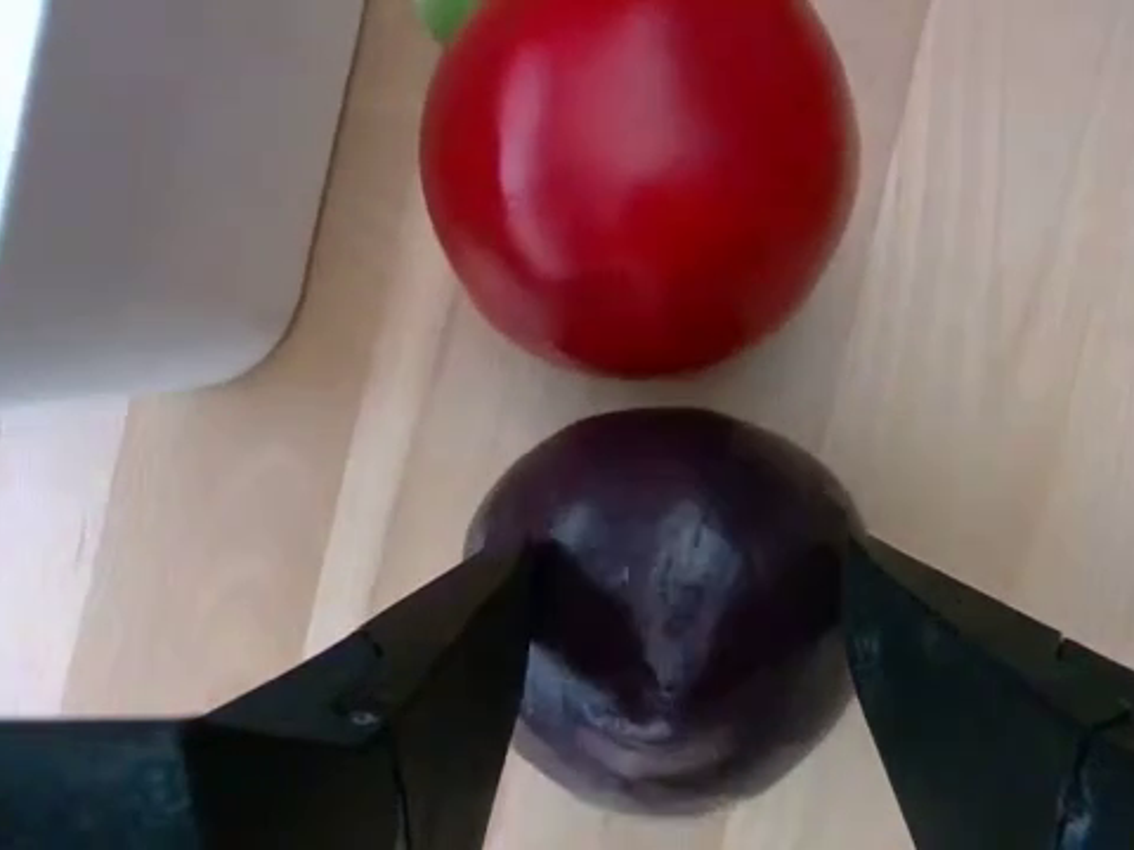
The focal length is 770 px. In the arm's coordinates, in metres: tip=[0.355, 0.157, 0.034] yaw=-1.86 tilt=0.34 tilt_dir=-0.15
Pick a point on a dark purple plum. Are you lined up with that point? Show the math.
Dark purple plum: at (679, 603)
Going straight down, the gripper lands at: (696, 566)
Gap right in the picture ~ -0.002 m
Gap up in the picture ~ -0.004 m
Picture right, in the arm's axes = (cos(yaw), sin(yaw)) = (cos(-1.86), sin(-1.86)) = (-0.285, -0.958)
Picture up, in the arm's axes = (-sin(yaw), cos(yaw)) = (0.958, -0.285)
Move = gap right * picture right + gap up * picture up = -0.002 * (-0.285, -0.958) + (-0.004) * (0.958, -0.285) = (-0.003, 0.003) m
Goal = tip + move = (0.355, 0.157) + (-0.003, 0.003) = (0.352, 0.160) m
Length of the move = sqrt((-0.003)**2 + 0.003**2) = 0.004 m
Lined up (within 0.02 m)? 0.004 < 0.02, so yes
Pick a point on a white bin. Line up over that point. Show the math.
White bin: at (124, 190)
Going straight down, the gripper lands at: (696, 566)
Gap right in the picture ~ -0.070 m
Gap up in the picture ~ 0.050 m
Picture right, in the arm's axes = (cos(yaw), sin(yaw)) = (cos(-1.86), sin(-1.86)) = (-0.285, -0.958)
Picture up, in the arm's axes = (-sin(yaw), cos(yaw)) = (0.958, -0.285)
Move = gap right * picture right + gap up * picture up = -0.070 * (-0.285, -0.958) + 0.050 * (0.958, -0.285) = (0.068, 0.053) m
Goal = tip + move = (0.355, 0.157) + (0.068, 0.053) = (0.423, 0.210) m
Length of the move = sqrt(0.068**2 + 0.053**2) = 0.086 m
Lined up to begin with (within 0.02 m)? 0.086 >= 0.02, so no
